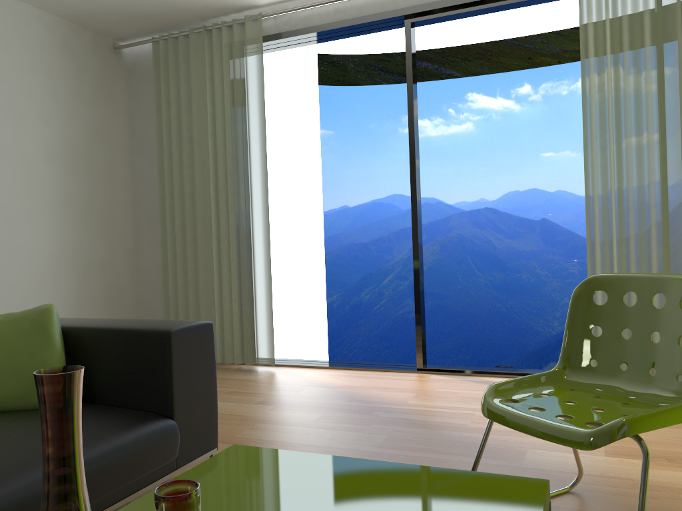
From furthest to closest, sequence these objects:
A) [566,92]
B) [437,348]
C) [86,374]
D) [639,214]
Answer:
[437,348], [566,92], [639,214], [86,374]

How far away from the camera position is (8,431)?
168 centimetres

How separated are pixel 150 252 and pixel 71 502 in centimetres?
448

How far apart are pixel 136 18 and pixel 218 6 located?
25.9 inches

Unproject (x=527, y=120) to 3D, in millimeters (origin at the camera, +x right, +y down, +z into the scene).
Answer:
(3043, -2197, 9622)

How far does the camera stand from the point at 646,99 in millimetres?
3349

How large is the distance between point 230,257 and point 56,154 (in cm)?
144

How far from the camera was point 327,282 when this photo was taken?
10.1 meters

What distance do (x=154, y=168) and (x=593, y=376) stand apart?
3.97m

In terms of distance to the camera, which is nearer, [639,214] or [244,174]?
[639,214]

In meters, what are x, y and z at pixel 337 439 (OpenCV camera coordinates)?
(-0.02, 0.84, 2.68)

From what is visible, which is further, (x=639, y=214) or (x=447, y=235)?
(x=447, y=235)

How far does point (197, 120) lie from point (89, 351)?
111 inches

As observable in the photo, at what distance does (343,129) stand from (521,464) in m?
8.46

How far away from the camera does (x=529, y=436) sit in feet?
8.62

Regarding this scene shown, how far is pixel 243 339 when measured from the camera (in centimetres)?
445

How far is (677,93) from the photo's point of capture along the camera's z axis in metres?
3.26

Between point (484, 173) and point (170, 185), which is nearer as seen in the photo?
point (170, 185)

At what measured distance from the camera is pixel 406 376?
393 cm

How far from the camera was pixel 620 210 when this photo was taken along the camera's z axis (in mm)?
3396

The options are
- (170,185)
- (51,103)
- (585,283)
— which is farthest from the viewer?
(170,185)

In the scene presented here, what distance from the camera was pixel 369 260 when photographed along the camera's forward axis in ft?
33.6

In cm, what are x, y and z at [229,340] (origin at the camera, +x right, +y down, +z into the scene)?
(-84, 65, 447)
